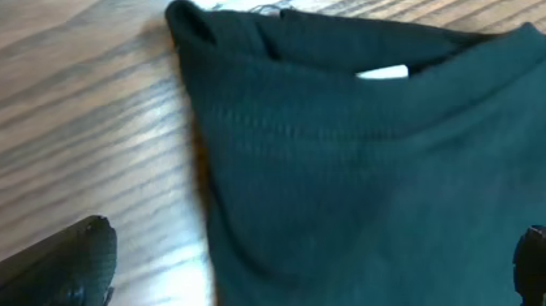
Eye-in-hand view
<question>Should a rope on the white label located at (399,70) be pulled rightwards to centre it in the frame?
1. no 2. yes</question>
<answer>1</answer>
<question>To put the white label located at (399,70) dead centre, is aiming the camera a bit more to the right the correct fix?
1. yes 2. no</question>
<answer>1</answer>
<question>If a printed copy of the photo were rotated by 180 degrees once, where would the garment located at (387,179) be, right or left?
1. right 2. left</question>
<answer>2</answer>
